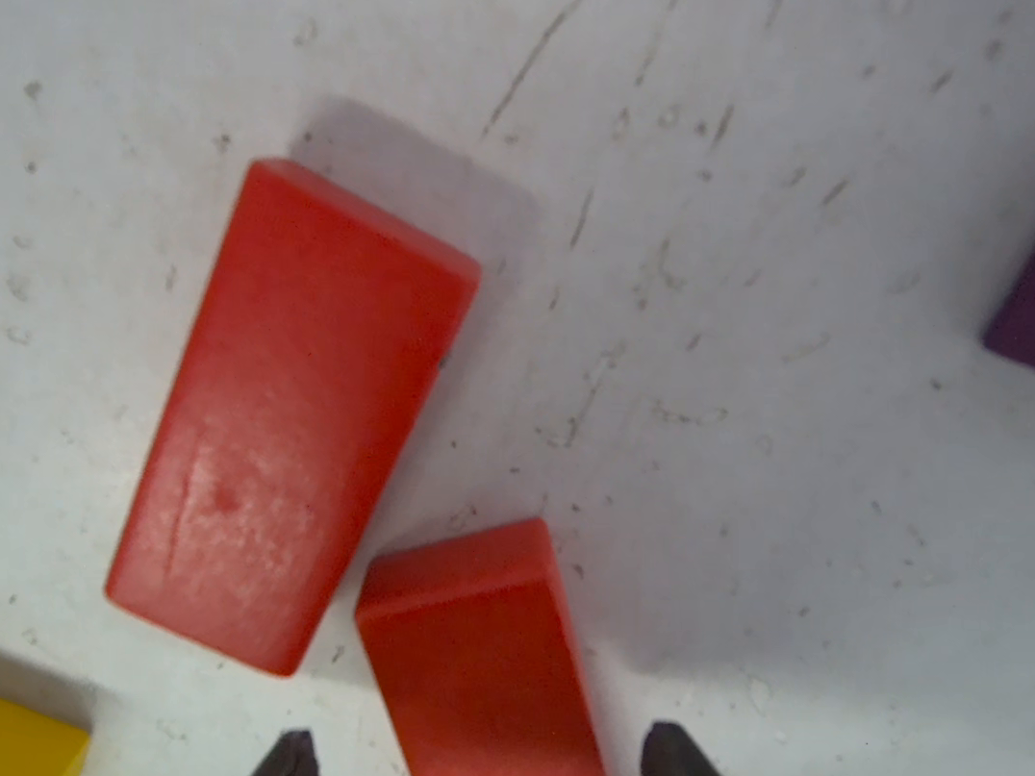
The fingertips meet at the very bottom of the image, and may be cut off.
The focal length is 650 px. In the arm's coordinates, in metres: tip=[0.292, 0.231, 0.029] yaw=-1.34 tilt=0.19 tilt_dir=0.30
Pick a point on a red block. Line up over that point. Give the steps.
Red block: at (478, 649)
Spot straight below the gripper: (479, 758)
Offset right in the picture ≈ 0.000 m
Offset up in the picture ≈ 0.017 m
Picture right, in the arm's axes = (cos(yaw), sin(yaw)) = (cos(-1.34), sin(-1.34)) = (0.229, -0.973)
Picture up, in the arm's axes = (-sin(yaw), cos(yaw)) = (0.973, 0.229)
Move = offset right × picture right + offset up × picture up = 0.000 × (0.229, -0.973) + 0.017 × (0.973, 0.229) = (0.017, 0.004) m
Goal = tip + move = (0.292, 0.231) + (0.017, 0.004) = (0.309, 0.235) m
Distance to move = √(0.017² + 0.004²) = 0.017 m
Lined up to begin with (within 0.02 m)? 0.017 < 0.02, so yes
